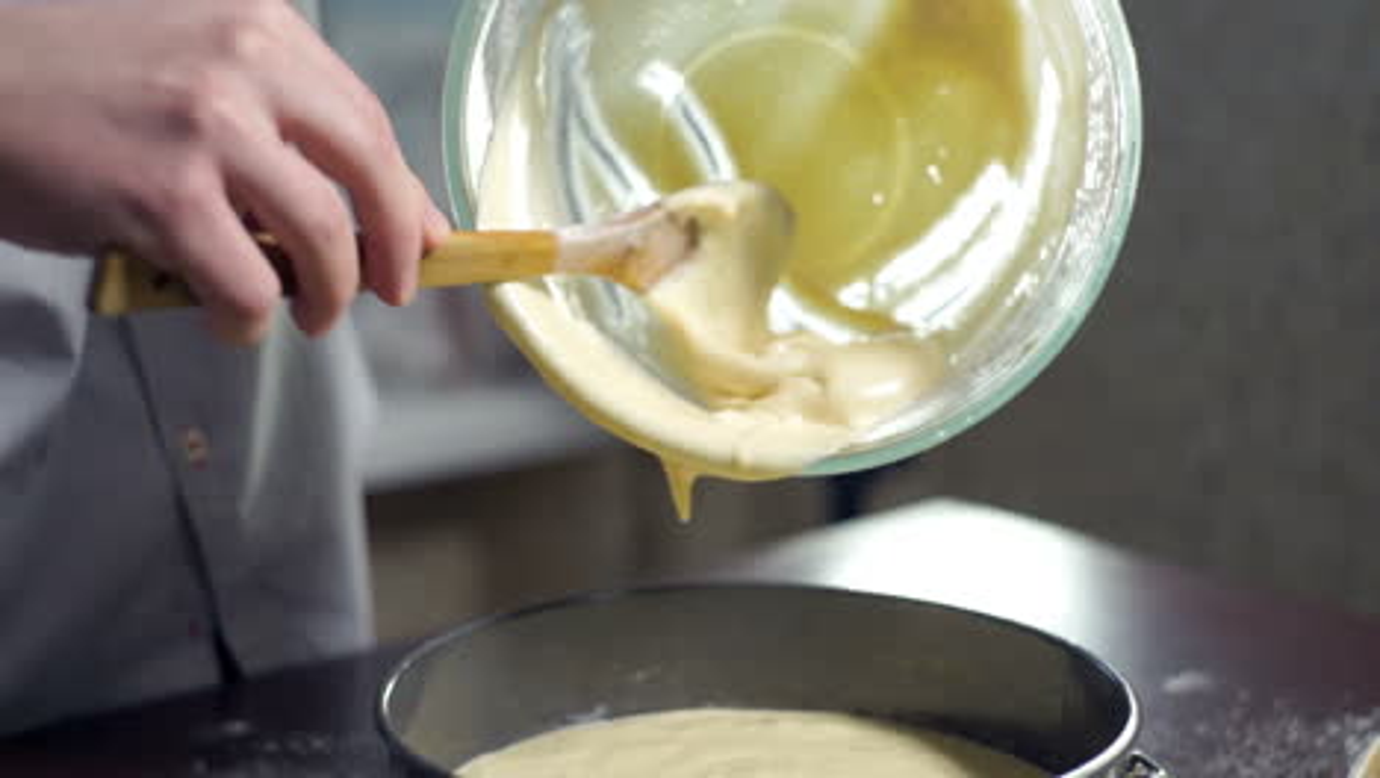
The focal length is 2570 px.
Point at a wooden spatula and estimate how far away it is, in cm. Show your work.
Location: (476, 254)
Edges: (92, 296), (782, 207)
Apparent span = √((782 − 92)² + (296 − 207)²) = 696 px
True span ≈ 25.0 cm
Depth = focal length × true span / apparent span = 2570 × 25.0 / 696 = 92.3 cm
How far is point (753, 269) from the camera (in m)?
1.029
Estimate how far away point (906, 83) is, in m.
1.051
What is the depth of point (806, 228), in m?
1.058
